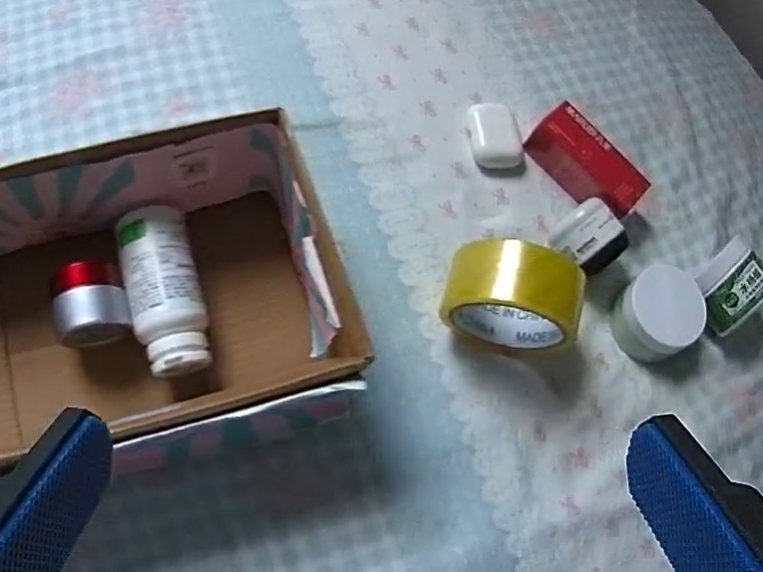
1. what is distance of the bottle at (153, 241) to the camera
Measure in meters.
0.373 meters from the camera.
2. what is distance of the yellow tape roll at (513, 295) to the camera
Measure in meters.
0.361 meters from the camera.
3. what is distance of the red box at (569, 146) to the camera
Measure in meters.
0.470 meters from the camera.
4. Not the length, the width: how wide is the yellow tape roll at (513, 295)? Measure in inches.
Looks like 3.5 inches.
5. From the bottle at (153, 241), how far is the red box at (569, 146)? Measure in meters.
The distance is about 0.320 meters.
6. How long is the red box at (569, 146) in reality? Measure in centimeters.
I'd say 10.2 centimeters.
